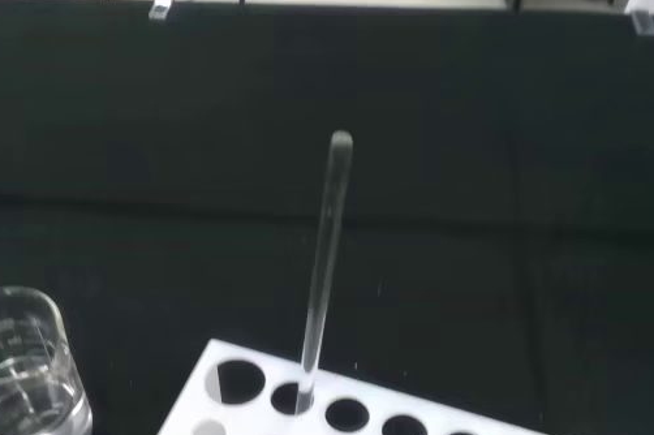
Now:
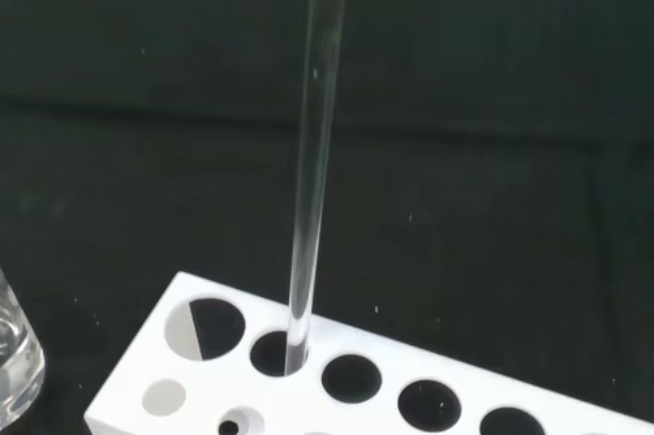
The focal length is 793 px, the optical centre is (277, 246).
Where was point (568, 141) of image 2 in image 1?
[501, 226]
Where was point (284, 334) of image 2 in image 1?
[296, 384]
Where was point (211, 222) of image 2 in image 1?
[218, 297]
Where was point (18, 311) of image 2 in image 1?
[76, 376]
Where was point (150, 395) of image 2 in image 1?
[198, 432]
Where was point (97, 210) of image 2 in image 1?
[122, 289]
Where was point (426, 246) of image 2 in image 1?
[393, 313]
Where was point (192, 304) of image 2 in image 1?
[222, 364]
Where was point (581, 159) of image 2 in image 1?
[511, 240]
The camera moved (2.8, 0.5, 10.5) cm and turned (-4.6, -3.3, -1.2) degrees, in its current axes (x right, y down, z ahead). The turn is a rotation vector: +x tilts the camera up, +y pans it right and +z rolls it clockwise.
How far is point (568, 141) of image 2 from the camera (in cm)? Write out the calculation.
Match in image 1: (501, 226)
Lens distortion: small
Corrected for the turn = (501, 226) rotated by (4.6, 3.3, 1.2) degrees = (554, 166)
Disparity in y = 166 - 141 = 25 px
Pixels from centre = 166 - 246 = -80 px
Depth = (focal length · move down - pixels from centre · move ahead) / disparity = (793 · 0.5 - (-80) · 10.5) / 25 = (396.5 - (-840)) / 25 = 1236.5 / 25 = 49.5 cm
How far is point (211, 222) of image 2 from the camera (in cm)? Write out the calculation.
Match in image 1: (218, 297)
Lens distortion: small
Corrected for the turn = (218, 297) rotated by (4.6, 3.3, 1.2) degrees = (263, 232)
Disparity in x = 263 - 211 = 52 px
Pixels from centre = 263 - 277 = -14 px
Depth = (focal length · move right - pixels from centre · move ahead) / disparity = (793 · 2.8 - (-14) · 10.5) / 52 = (2220.4 - (-147)) / 52 = 2367.4 / 52 = 45.5 cm
